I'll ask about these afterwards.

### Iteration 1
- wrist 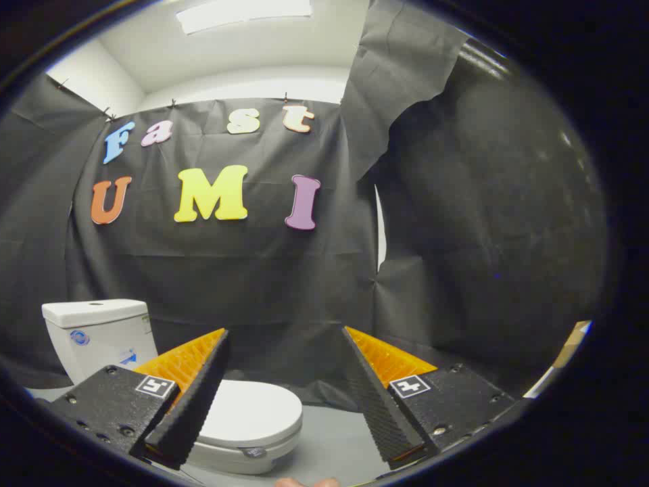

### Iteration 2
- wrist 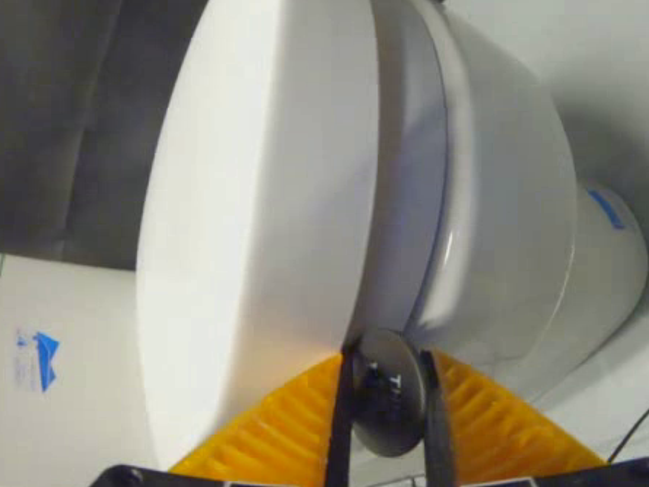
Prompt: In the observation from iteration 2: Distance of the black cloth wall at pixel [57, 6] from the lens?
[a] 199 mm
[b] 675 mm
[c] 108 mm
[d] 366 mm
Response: b


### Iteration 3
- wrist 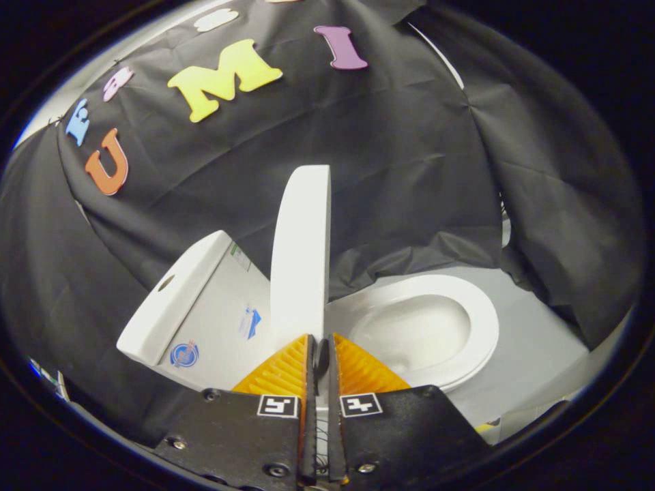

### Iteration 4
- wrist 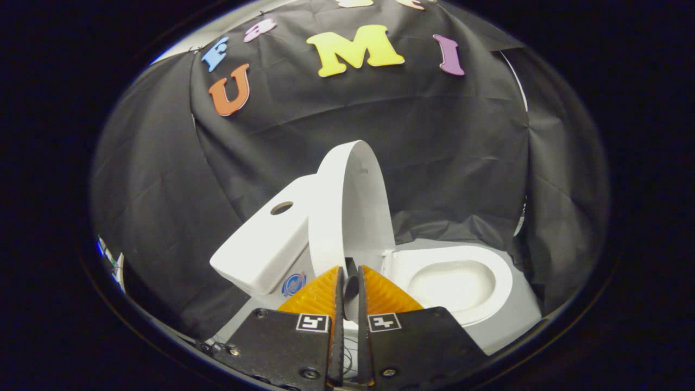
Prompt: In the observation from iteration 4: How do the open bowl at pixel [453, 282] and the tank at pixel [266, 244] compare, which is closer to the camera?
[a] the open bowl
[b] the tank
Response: b

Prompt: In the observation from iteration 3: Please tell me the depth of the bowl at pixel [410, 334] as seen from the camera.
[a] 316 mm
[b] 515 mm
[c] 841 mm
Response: b


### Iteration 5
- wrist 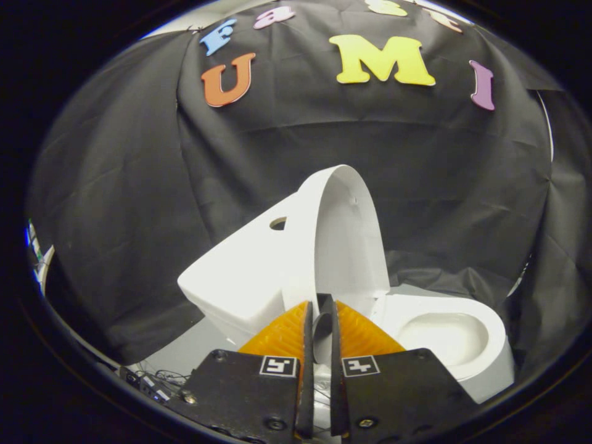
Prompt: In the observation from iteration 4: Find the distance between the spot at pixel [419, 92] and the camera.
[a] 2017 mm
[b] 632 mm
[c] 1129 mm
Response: b

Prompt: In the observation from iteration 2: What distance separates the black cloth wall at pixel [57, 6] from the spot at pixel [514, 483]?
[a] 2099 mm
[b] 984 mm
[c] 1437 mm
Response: b


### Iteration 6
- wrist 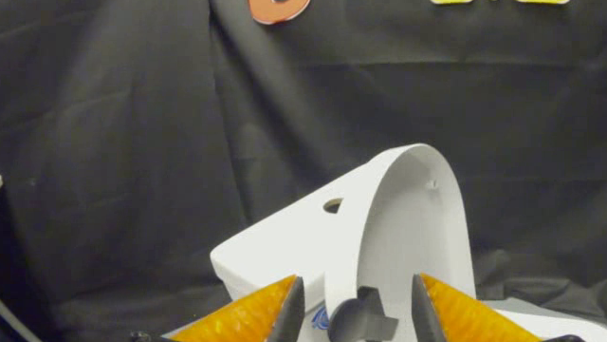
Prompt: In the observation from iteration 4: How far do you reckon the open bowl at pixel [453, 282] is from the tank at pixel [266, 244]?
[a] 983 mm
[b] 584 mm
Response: b

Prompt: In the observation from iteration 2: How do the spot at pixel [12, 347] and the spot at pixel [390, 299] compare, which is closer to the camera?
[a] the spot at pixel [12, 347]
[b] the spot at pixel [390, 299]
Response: b

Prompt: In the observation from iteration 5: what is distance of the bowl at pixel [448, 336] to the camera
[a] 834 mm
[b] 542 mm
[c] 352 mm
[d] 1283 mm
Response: c

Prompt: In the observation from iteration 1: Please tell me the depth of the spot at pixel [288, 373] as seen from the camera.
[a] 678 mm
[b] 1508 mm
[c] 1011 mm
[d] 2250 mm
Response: c

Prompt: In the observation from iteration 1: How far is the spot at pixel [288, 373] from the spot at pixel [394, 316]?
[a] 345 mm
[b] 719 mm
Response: b

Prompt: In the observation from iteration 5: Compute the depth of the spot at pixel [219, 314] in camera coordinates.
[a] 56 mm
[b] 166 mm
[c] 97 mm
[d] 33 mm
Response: b

